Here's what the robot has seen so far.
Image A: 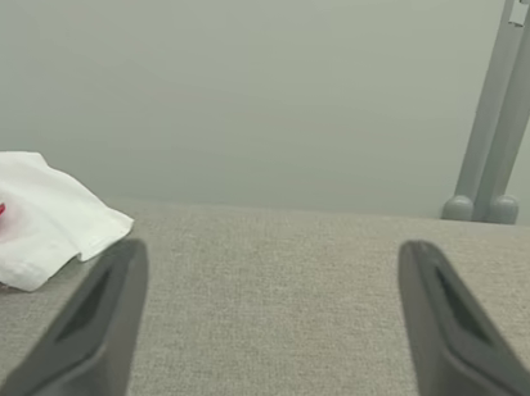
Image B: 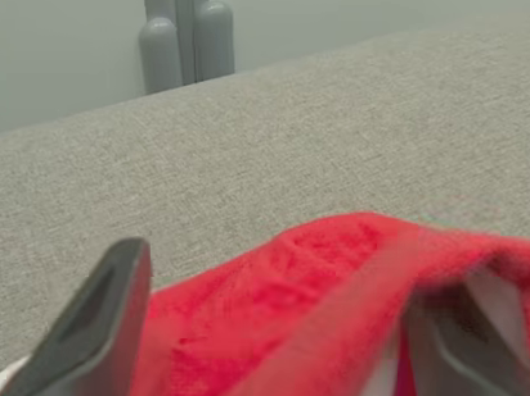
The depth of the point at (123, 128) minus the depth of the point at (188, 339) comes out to 12.1cm.
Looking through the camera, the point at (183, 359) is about 16.7cm away.
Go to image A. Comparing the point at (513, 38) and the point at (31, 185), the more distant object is the point at (513, 38).
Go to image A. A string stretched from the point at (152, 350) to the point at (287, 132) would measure 46.0cm.
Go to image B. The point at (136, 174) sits 26.4cm from the camera.
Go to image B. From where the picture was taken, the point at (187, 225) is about 24.2cm away.
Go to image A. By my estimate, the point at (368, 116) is 73.4cm from the camera.
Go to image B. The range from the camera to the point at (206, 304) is 18.5cm.
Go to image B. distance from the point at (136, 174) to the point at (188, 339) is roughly 10.9cm
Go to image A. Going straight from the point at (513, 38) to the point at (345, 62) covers 18.7cm.
